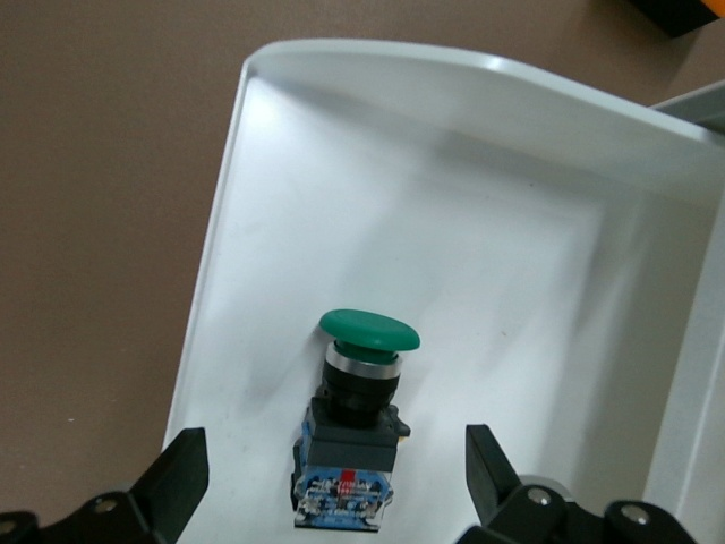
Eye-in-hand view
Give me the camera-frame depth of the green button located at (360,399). 16.0 centimeters
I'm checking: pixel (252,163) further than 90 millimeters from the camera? yes
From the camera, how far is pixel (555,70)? 28.0 centimeters
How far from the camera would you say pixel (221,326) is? 17.3 centimeters
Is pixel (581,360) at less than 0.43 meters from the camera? yes
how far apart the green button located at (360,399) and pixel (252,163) 9.9 centimeters
